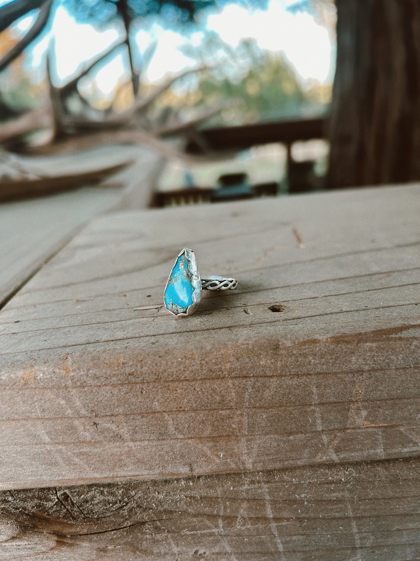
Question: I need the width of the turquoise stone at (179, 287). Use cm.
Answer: about 0.9 cm

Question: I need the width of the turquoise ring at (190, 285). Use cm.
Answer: about 1.8 cm

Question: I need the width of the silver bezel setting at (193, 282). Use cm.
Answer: about 1.2 cm

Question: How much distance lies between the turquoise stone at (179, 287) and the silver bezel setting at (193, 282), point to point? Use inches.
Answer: about 0.2 in

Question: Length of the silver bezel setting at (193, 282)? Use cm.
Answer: about 2.3 cm

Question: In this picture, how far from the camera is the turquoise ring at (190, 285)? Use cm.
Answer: about 18.0 cm

